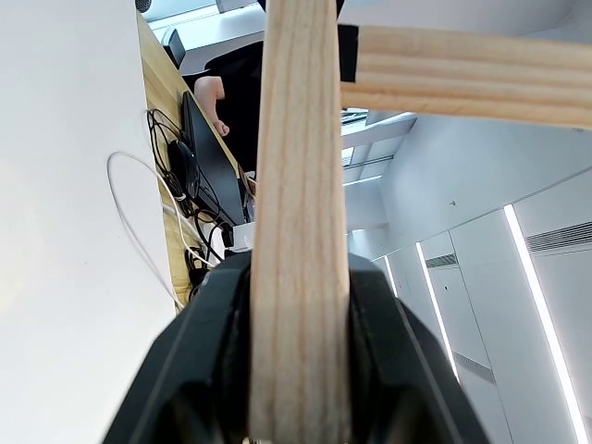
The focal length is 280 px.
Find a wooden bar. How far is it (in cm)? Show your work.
Position in the image: (299, 282)
Edge pixels: (257, 221), (343, 221)
Size in pixels = 343 - 257 = 86 px
Real size ~ 2.3 cm
Distance from the camera = focal length * real size / size in pixels = 280 * 2.3 / 86 = 7.5 cm
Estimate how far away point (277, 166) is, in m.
0.08
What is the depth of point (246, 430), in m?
0.07
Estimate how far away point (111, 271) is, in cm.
29.5
